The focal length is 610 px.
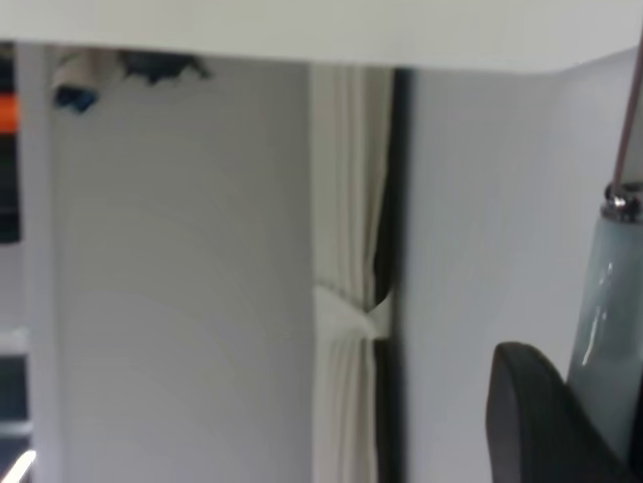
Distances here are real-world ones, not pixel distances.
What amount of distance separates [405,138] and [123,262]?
72.9 cm

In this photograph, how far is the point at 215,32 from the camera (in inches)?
19.60

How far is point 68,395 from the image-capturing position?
56.79 inches

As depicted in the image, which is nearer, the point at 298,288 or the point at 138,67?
the point at 138,67

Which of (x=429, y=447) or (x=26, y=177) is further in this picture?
(x=26, y=177)

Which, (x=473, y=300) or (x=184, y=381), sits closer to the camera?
(x=473, y=300)

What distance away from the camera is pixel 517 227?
701mm

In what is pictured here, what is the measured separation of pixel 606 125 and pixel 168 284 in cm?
110.6

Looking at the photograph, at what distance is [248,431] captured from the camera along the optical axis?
1498 mm

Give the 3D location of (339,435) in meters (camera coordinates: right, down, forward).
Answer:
(0.022, 0.383, 1.270)

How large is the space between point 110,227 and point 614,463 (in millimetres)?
1434

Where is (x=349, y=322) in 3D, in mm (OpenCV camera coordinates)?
(41, 146, 1220)

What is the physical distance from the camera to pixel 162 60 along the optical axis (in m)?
1.304

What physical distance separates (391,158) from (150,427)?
2.825 ft

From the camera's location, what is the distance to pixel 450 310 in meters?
0.918

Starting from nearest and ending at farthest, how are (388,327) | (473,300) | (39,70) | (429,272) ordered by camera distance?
(473,300), (429,272), (388,327), (39,70)

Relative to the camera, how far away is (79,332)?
56.26 inches

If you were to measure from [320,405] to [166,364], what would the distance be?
0.398m

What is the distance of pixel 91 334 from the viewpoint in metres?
1.432

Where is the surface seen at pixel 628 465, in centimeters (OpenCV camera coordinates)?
(4.2, 3.0, 8.6)

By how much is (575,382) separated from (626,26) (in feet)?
1.307

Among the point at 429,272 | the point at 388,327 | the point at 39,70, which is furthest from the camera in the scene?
the point at 39,70

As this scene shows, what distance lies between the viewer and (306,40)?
0.508 m
